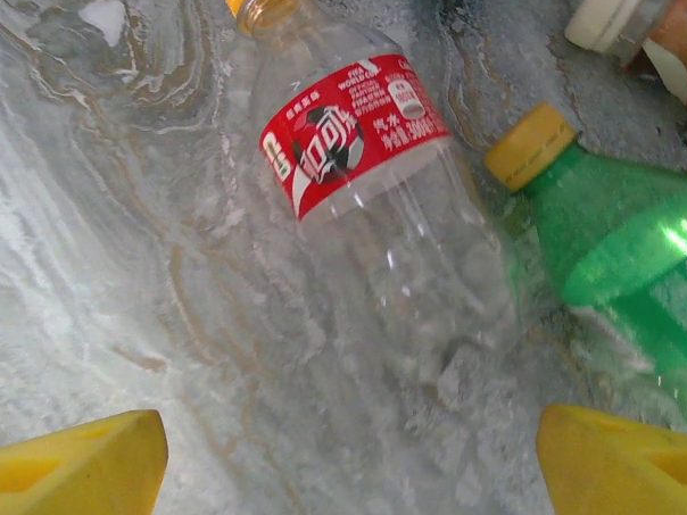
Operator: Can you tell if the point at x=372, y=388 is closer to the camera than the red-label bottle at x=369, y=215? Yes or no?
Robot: No.
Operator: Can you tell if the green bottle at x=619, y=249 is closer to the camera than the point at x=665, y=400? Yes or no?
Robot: Yes.
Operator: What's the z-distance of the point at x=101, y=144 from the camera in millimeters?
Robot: ~191 mm.
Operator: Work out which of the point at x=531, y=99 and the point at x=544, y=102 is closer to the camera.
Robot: The point at x=544, y=102.
